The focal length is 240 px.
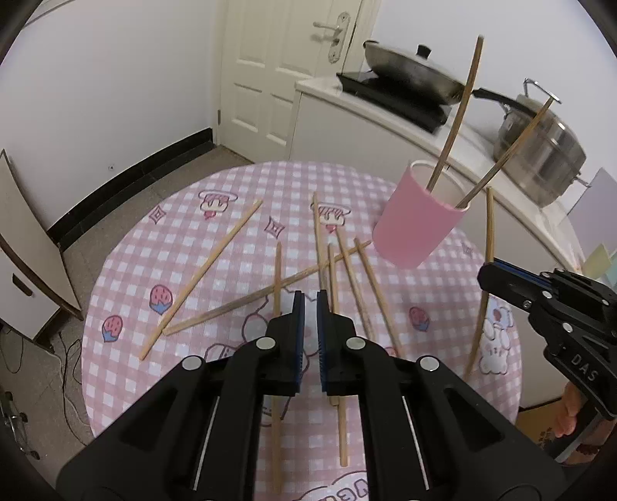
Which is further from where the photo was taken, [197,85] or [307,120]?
[197,85]

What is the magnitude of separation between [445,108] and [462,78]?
24.7cm

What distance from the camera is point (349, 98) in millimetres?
479

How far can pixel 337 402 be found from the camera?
0.172 m

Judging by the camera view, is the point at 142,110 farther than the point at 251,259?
Yes

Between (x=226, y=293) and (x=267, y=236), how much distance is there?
83mm

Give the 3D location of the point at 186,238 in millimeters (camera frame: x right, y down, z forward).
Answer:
(-143, 1, 248)

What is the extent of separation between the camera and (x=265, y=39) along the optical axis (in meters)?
0.896

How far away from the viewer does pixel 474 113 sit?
64.7 cm

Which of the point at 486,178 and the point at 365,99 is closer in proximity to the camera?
the point at 486,178

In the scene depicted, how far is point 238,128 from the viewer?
1.399m

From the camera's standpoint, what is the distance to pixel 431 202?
0.207m

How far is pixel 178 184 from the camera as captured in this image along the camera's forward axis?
4.186 ft

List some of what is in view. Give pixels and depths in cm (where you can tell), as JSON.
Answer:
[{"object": "wok", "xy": [409, 71], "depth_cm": 42.7}, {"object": "pink cup", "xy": [417, 227], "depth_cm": 23.4}, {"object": "door", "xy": [285, 58], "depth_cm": 92.5}, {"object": "chopstick", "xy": [489, 224]}, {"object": "white counter", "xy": [386, 116], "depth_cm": 44.9}, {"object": "steel pot", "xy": [540, 154]}]

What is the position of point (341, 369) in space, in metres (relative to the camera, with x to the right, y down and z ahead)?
(0.010, 0.044, 0.071)

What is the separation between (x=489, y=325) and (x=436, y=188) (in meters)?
0.205

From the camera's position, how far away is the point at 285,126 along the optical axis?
3.943 ft

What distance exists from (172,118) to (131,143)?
12.54 inches
